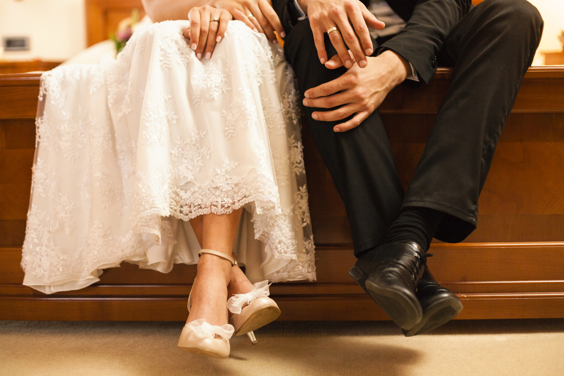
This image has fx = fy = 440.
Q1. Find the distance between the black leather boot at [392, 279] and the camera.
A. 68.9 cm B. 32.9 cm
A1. A.

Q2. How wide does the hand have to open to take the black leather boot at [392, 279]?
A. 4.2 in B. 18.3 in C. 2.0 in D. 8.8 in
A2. A.

